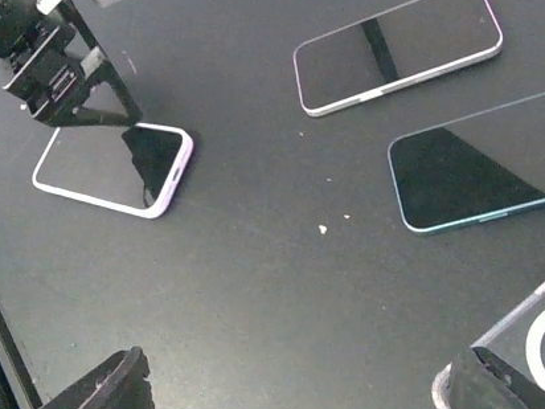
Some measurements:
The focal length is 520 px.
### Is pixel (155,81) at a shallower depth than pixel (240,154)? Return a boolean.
False

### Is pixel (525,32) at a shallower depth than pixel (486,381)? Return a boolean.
False

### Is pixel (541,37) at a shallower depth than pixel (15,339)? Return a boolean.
True

